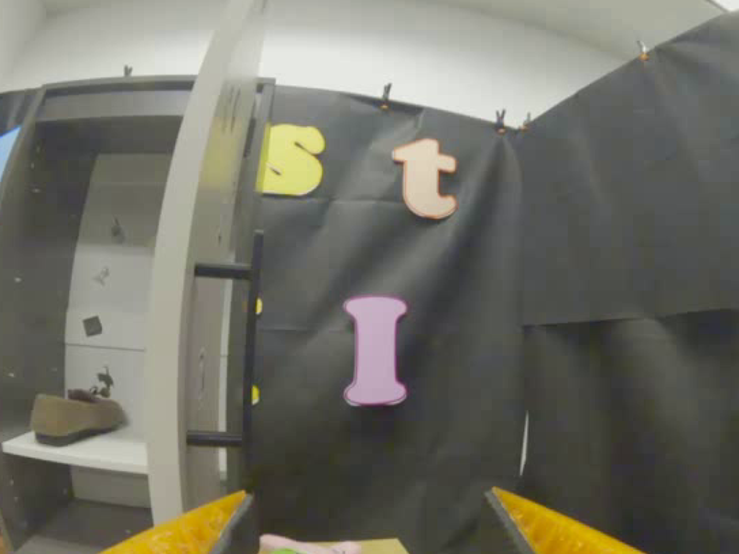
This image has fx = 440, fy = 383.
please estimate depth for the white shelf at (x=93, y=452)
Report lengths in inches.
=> That's 19.4 inches.
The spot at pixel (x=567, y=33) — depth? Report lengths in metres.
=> It's 1.927 metres away.
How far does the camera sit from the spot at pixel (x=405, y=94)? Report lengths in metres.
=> Around 1.499 metres.
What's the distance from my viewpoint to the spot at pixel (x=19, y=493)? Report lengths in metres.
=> Depth: 0.449 metres.
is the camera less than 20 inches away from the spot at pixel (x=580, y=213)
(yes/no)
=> No.
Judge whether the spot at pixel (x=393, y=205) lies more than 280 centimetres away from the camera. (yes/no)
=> No.
